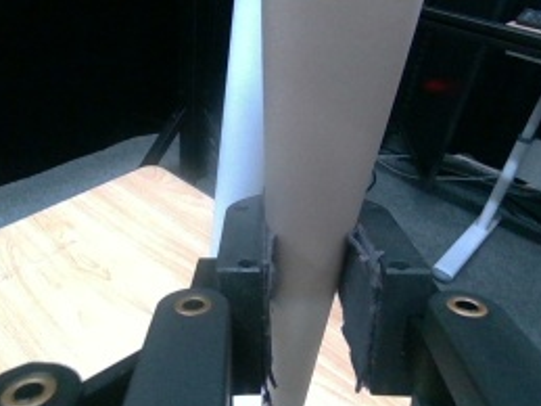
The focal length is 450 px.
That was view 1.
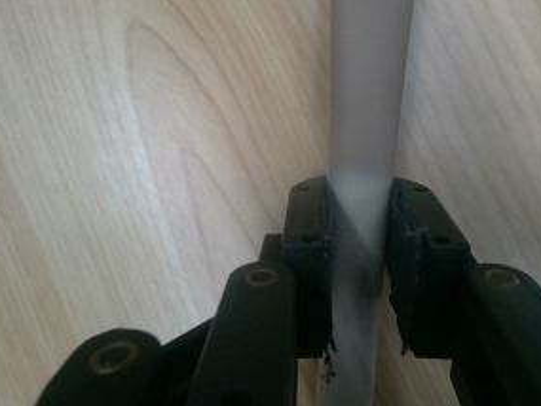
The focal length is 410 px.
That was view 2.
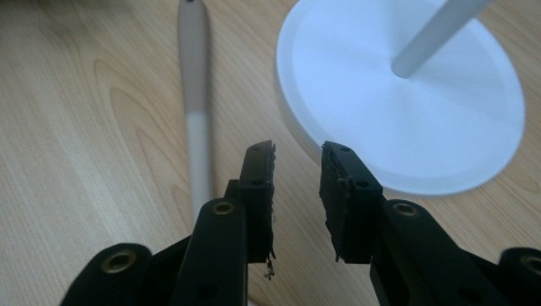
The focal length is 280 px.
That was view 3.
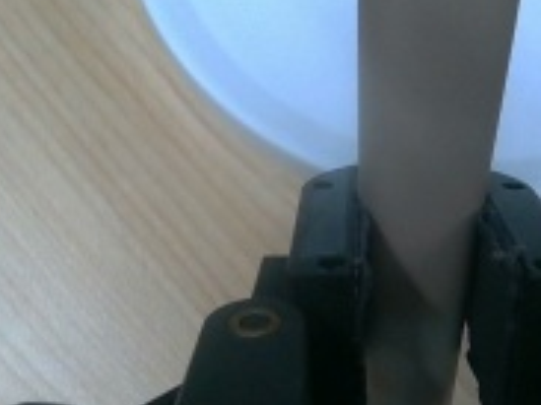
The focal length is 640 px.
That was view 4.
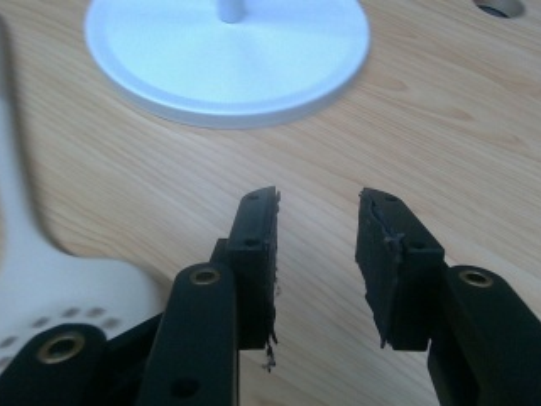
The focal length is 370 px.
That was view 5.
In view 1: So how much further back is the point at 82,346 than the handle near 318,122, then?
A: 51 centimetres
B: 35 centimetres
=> B
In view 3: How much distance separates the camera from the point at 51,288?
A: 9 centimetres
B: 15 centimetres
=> B
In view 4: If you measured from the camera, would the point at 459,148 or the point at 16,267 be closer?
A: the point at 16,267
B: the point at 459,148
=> B
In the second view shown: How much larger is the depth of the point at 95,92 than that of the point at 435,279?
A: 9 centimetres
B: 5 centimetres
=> B
